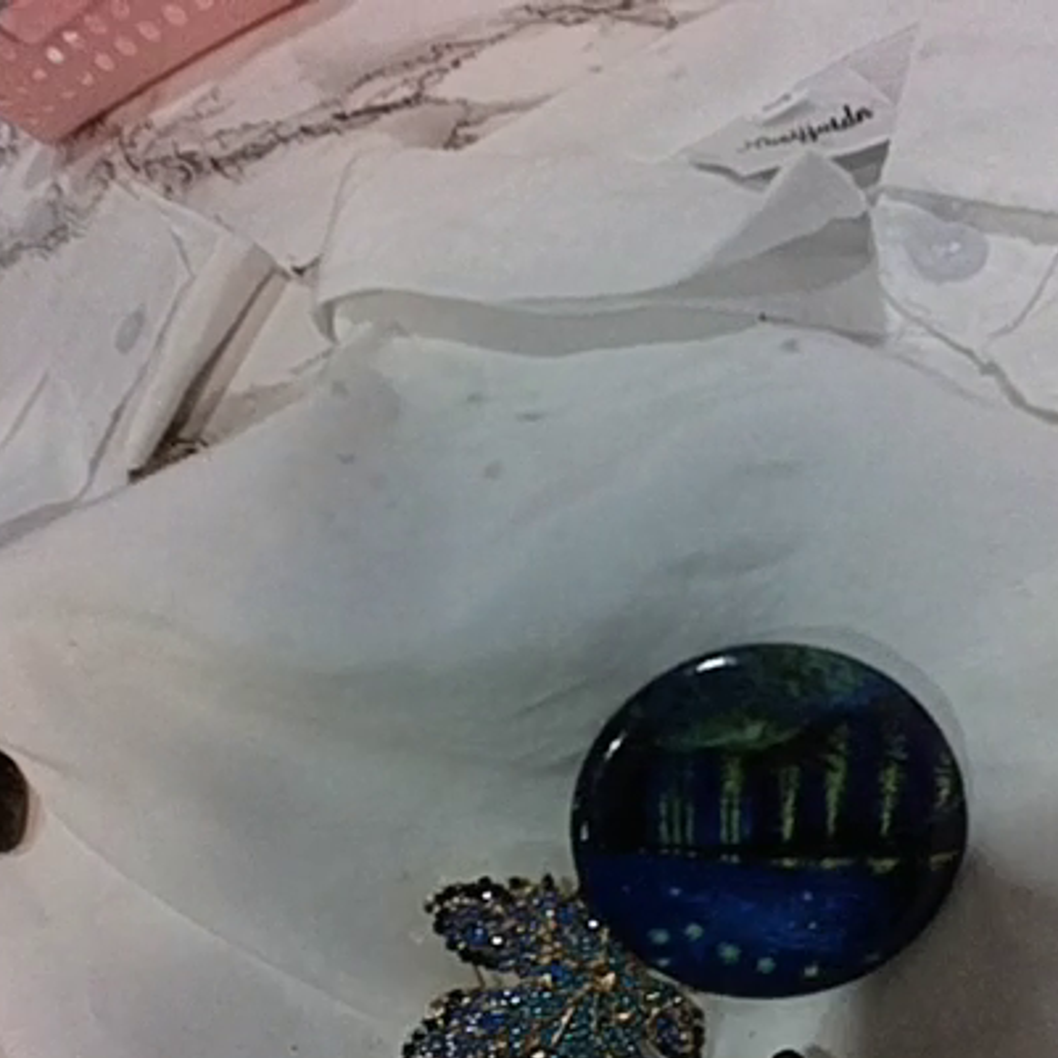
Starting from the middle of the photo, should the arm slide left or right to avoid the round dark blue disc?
left
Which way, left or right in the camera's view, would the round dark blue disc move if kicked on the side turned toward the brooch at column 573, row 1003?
right
